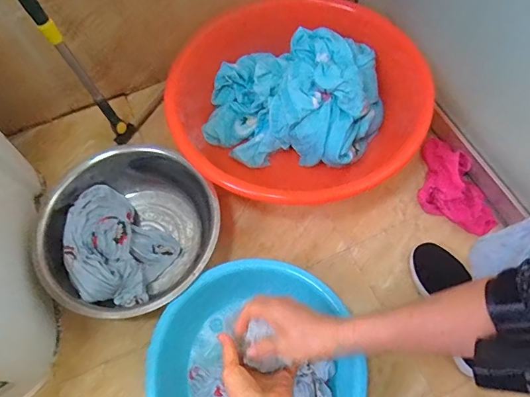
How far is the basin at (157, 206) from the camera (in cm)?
79.7
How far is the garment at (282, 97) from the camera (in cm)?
90.2
